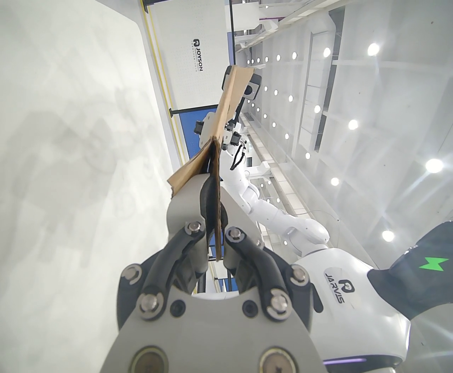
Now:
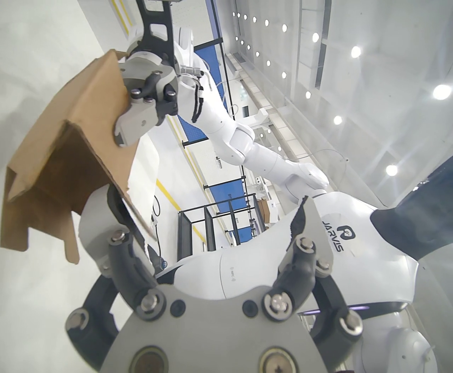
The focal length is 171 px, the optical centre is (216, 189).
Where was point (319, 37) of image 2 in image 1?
[320, 109]
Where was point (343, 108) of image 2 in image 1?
[340, 172]
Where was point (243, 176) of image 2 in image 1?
hidden
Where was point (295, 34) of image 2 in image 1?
[299, 104]
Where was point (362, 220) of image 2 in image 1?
[361, 276]
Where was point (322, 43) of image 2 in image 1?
[323, 115]
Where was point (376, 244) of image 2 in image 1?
[373, 300]
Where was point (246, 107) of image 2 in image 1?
[250, 158]
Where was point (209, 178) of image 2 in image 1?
hidden
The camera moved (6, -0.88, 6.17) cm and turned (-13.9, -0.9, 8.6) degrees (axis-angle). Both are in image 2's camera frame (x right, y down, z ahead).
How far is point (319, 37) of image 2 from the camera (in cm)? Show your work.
Same point in image 1: (320, 109)
Lens distortion: too large to triangulate
Depth by eye ≈ 341.3 cm
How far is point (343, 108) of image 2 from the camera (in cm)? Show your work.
Same point in image 1: (340, 172)
Lens distortion: too large to triangulate
Depth by eye ≈ 347.2 cm
